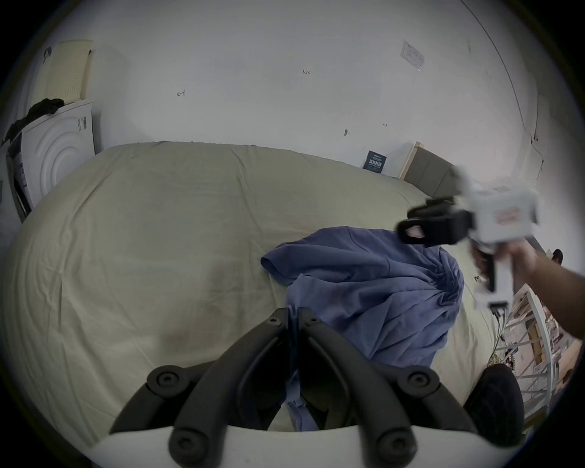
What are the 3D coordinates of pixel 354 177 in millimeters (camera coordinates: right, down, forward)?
(288, -269, 749)

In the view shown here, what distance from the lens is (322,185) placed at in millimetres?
534

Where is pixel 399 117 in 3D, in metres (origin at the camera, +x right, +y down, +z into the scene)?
(0.754, -0.828, 0.880)

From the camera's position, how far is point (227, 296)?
0.19m

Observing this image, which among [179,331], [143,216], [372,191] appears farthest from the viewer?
[372,191]

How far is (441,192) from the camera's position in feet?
2.67

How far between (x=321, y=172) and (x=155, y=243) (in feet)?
2.03

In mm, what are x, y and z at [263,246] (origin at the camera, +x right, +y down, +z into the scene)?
(-47, 18, 269)

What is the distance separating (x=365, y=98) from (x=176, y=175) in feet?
3.60

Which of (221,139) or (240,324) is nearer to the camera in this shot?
(240,324)

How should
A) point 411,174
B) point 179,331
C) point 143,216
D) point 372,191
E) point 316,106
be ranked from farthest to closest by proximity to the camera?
point 411,174 > point 316,106 > point 372,191 > point 143,216 > point 179,331

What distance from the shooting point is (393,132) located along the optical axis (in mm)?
960

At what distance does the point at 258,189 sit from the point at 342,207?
22.1cm

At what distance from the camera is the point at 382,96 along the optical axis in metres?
0.78

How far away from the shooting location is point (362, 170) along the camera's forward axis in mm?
948

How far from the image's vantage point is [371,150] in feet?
3.40

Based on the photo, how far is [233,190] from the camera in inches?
15.02

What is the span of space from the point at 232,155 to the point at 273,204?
1.234 ft

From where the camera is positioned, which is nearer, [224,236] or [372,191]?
[224,236]

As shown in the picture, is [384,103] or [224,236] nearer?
[224,236]

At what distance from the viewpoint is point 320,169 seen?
0.69 metres

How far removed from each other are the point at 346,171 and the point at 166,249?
2.666ft

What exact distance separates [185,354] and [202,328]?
0.116 ft
